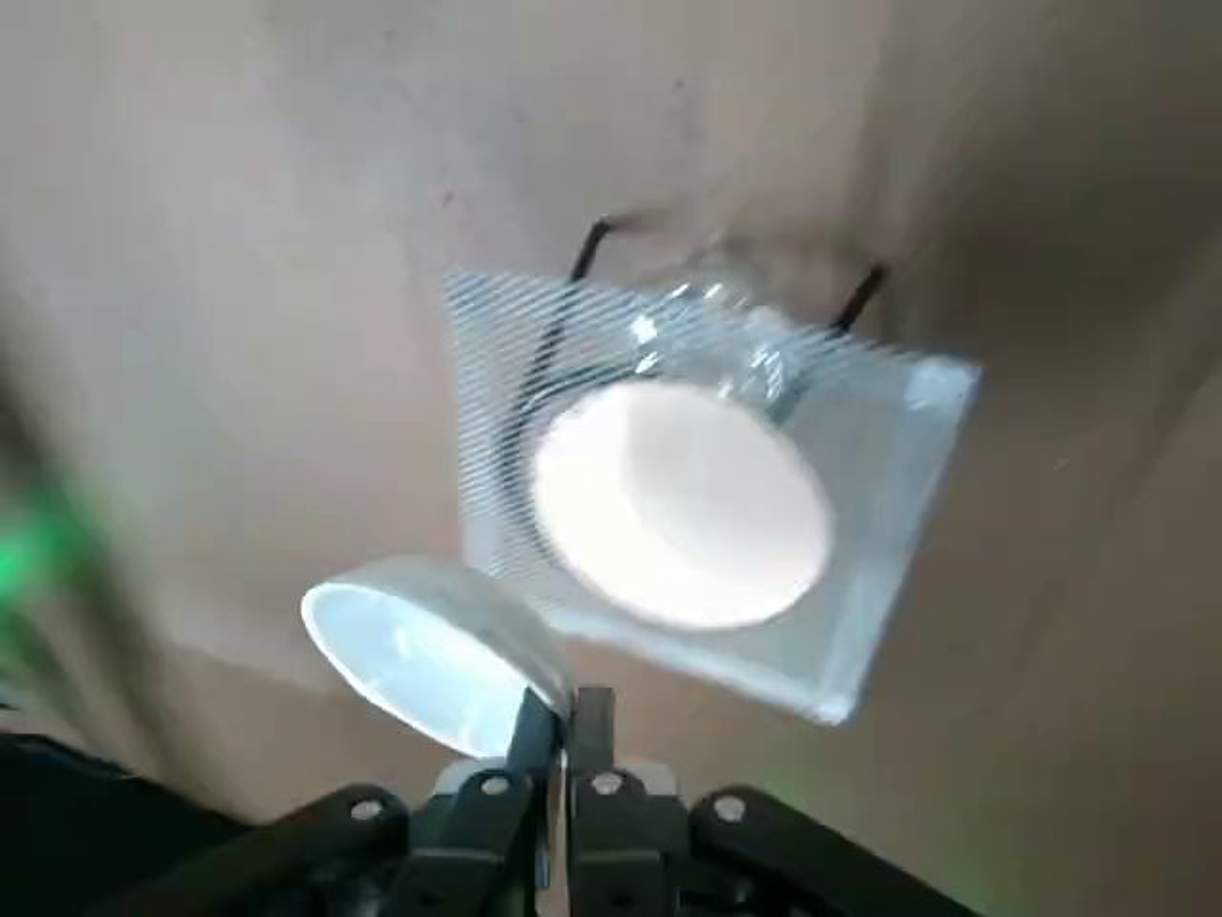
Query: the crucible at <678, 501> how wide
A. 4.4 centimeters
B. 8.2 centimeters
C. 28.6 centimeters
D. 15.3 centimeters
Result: B. 8.2 centimeters
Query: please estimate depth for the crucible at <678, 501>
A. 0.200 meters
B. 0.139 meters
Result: A. 0.200 meters
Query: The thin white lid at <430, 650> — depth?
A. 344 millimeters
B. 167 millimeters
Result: B. 167 millimeters
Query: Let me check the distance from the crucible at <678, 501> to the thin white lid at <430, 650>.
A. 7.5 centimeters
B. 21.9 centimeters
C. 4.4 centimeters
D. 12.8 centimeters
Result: A. 7.5 centimeters
